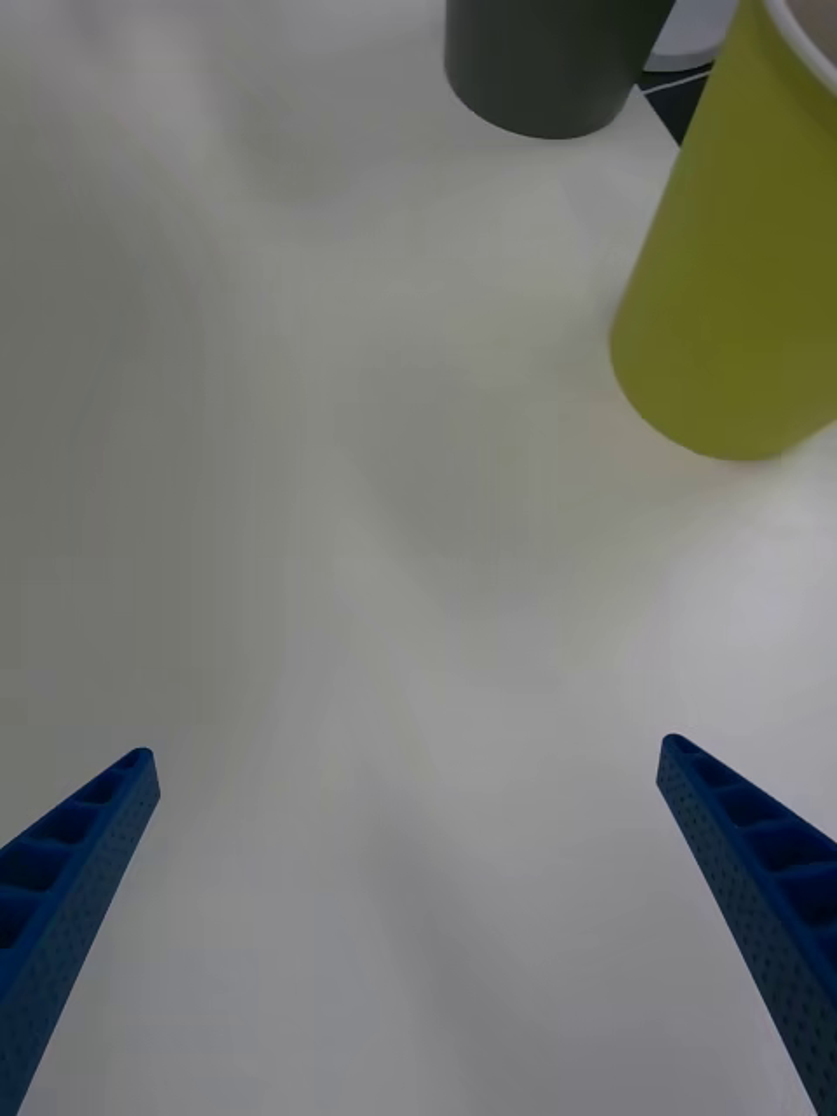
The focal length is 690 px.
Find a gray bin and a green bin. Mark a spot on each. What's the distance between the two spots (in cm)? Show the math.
Gray bin: at (546, 72), depth ≈ 49.1 cm
Green bin: at (733, 295), depth ≈ 33.8 cm
Gap in the image plane ≈ 23.1 cm
Depth gap = 49.1 - 33.8 = 15.3 cm
Total distance = √(gap in the image plane² + depth gap²) = √(23.1² + 15.3²) = 27.7 cm
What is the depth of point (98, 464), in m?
0.398
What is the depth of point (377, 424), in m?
0.437
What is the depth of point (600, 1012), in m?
0.330
